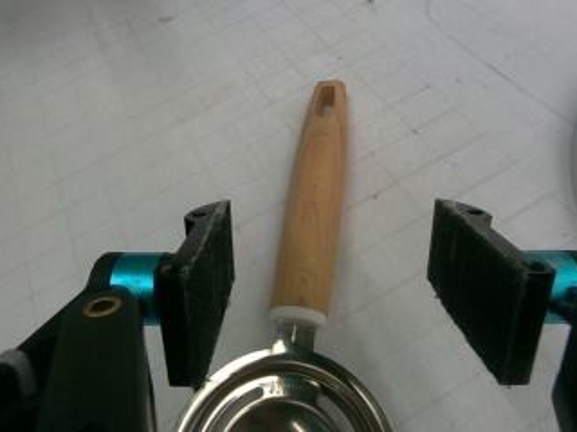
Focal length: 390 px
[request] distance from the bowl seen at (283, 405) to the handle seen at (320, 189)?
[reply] 0.080 m
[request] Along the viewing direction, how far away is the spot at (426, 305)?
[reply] 0.144 m
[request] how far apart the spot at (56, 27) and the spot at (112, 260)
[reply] 0.288 m
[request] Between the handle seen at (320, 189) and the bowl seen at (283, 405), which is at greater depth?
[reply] The handle
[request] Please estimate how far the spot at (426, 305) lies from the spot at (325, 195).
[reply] 0.056 m
